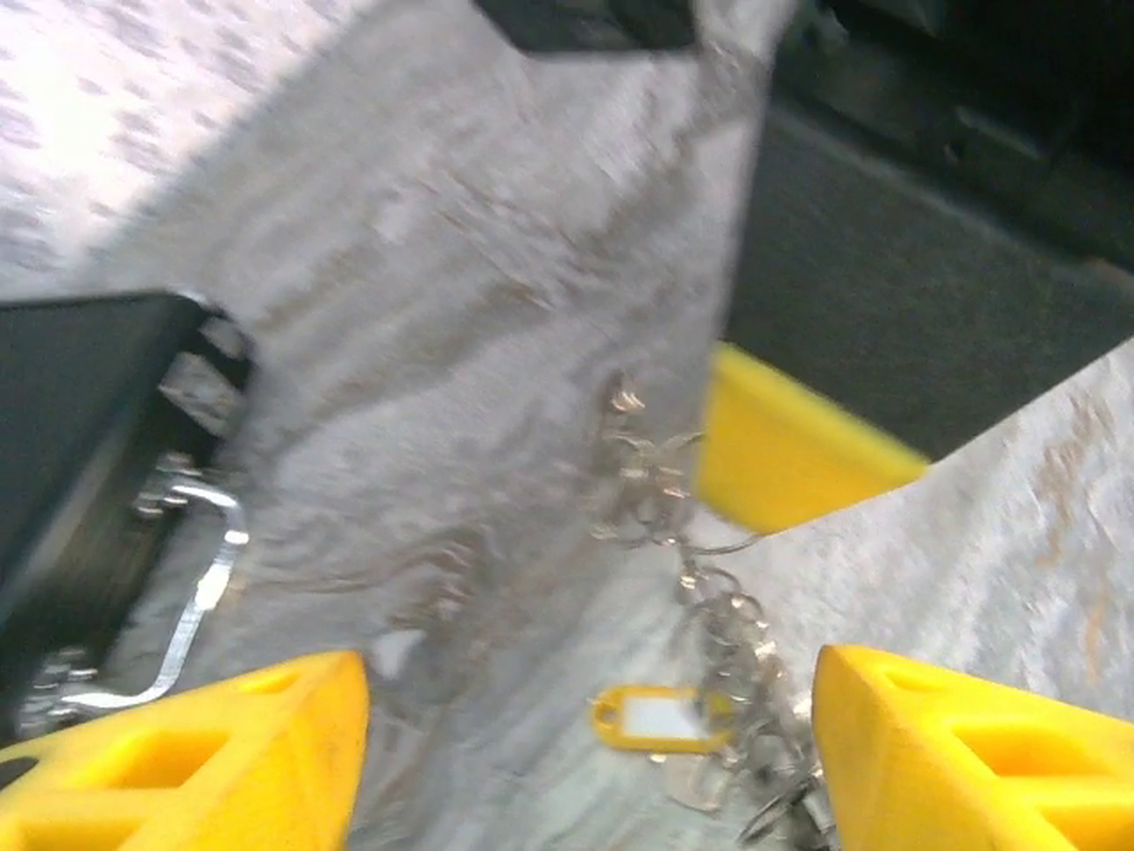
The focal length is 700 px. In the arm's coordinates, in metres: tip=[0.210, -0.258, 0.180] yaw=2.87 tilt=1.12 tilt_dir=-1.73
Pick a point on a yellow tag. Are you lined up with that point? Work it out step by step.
Yellow tag: pixel (656, 718)
Spot straight below the gripper: (712, 844)
Gap right in the picture ≈ -0.015 m
Gap up in the picture ≈ 0.038 m
Picture right, in the arm's axes = (cos(yaw), sin(yaw)) = (cos(2.87), sin(2.87)) = (-0.963, 0.268)
Picture up, in the arm's axes = (-sin(yaw), cos(yaw)) = (-0.268, -0.963)
Move = gap right × picture right + gap up × picture up = -0.015 × (-0.963, 0.268) + 0.038 × (-0.268, -0.963) = (0.004, -0.041) m
New position = tip + move = (0.210, -0.258) + (0.004, -0.041) = (0.214, -0.299) m
Distance to move = √(0.004² + (-0.041)²) = 0.041 m
Lined up (within 0.02 m)? 0.041 ≥ 0.02, so no
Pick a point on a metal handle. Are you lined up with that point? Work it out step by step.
Metal handle: pixel (199, 594)
Spot straight below the gripper: (712, 844)
Gap right in the picture ≈ -0.218 m
Gap up in the picture ≈ 0.102 m
Picture right, in the arm's axes = (cos(yaw), sin(yaw)) = (cos(2.87), sin(2.87)) = (-0.963, 0.268)
Picture up, in the arm's axes = (-sin(yaw), cos(yaw)) = (-0.268, -0.963)
Move = gap right × picture right + gap up × picture up = -0.218 × (-0.963, 0.268) + 0.102 × (-0.268, -0.963) = (0.183, -0.157) m
New position = tip + move = (0.210, -0.258) + (0.183, -0.157) = (0.393, -0.415) m
Distance to move = √(0.183² + (-0.157)²) = 0.241 m
Lined up (within 0.02 m)? 0.241 ≥ 0.02, so no
